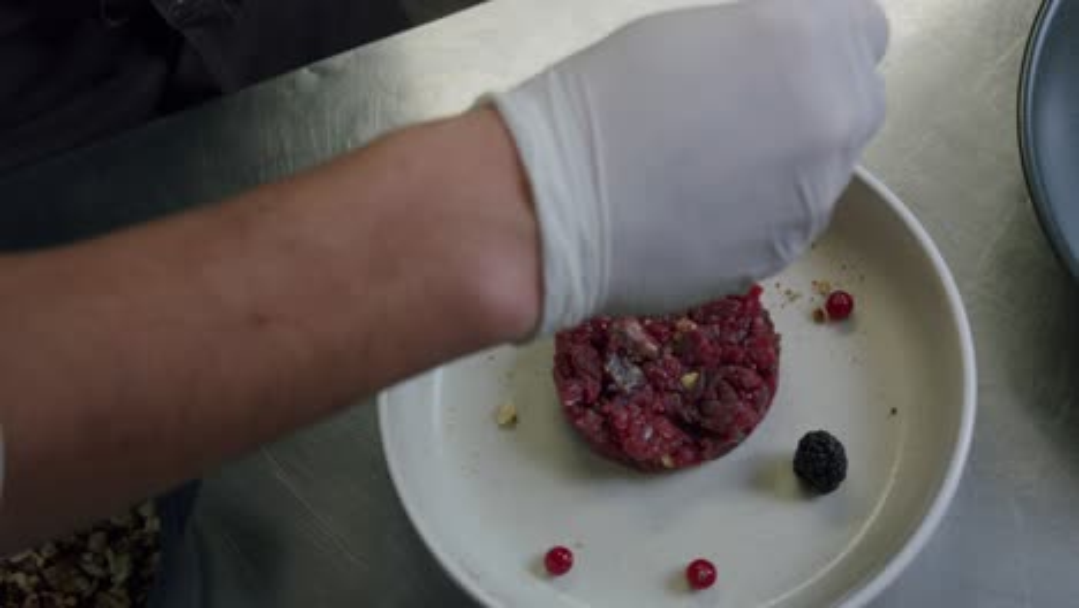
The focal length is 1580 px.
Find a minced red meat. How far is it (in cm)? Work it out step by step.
Pixel: (669, 381)
Edge pixels: (563, 404), (778, 360)
Apparent size = sqrt((778 - 563)^2 + (404 - 360)^2) = 219 px
Actual size: about 8.4 cm
Distance from the camera = focal length * actual size / apparent size = 1580 * 8.4 / 219 = 60.6 cm
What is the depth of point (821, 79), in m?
0.505
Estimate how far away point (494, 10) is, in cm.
77.0
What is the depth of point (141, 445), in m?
0.464
